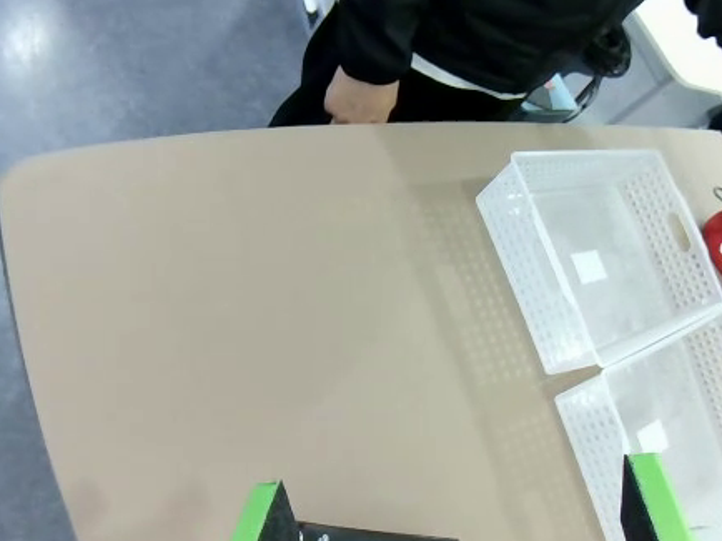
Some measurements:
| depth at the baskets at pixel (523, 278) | 56.1 centimeters |
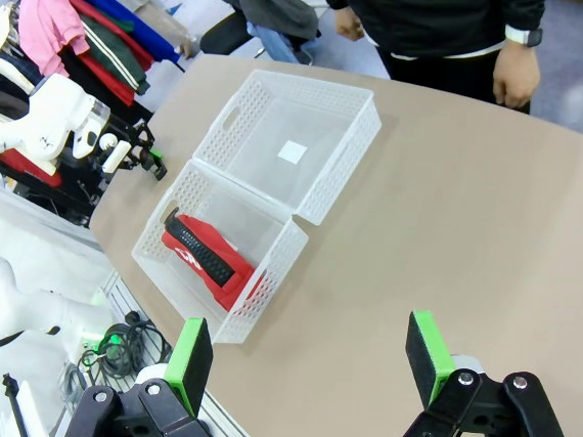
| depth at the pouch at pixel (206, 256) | 51.2 centimeters |
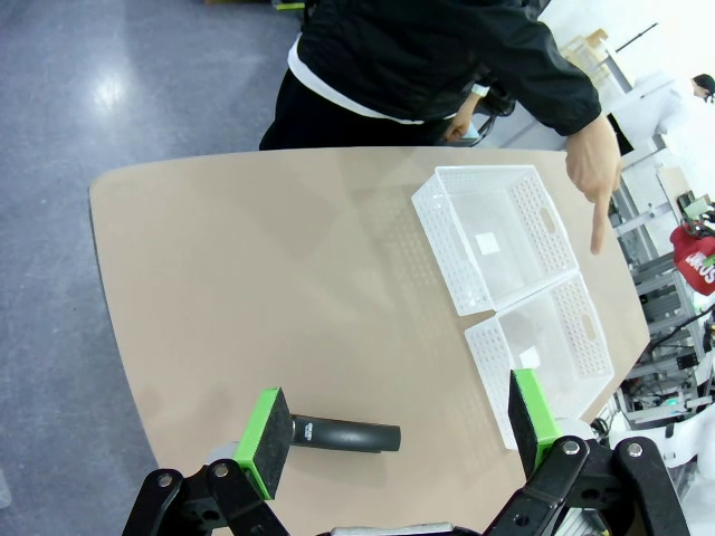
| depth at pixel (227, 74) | 159.9 centimeters |
